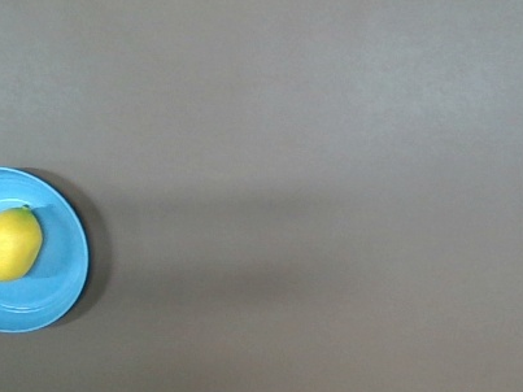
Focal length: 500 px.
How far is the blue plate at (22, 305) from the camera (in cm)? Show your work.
Actual size ≈ 19.7 cm
Opposite edges: (3, 168), (3, 331)
Size in pixels = 331 - 168 = 163 px
Depth = focal length × actual size / size in pixels = 500 × 19.7 / 163 = 60.4 cm
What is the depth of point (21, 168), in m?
0.59
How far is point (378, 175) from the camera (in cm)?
58.3
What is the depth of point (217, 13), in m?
0.56
